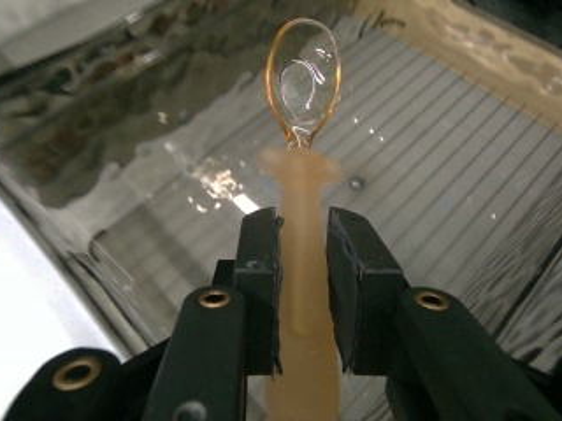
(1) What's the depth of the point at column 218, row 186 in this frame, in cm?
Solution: 20.7 centimeters, roughly.
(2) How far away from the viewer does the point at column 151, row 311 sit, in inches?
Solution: Looks like 7.0 inches.
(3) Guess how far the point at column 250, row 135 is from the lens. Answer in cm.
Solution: Roughly 22.3 centimeters from the viewpoint.
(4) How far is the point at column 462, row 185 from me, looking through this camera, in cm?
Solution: Estimated at 20.9 centimeters.
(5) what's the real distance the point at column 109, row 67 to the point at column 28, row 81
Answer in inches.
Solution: They're about 1.3 inches apart.
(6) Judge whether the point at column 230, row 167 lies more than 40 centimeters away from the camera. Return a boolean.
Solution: false
